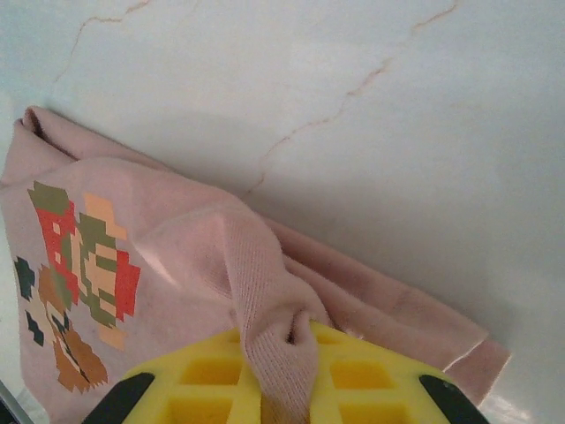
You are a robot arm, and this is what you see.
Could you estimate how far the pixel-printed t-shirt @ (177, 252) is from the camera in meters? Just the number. 0.152
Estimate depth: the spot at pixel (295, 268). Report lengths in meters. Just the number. 0.131
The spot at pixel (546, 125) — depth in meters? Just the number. 0.094
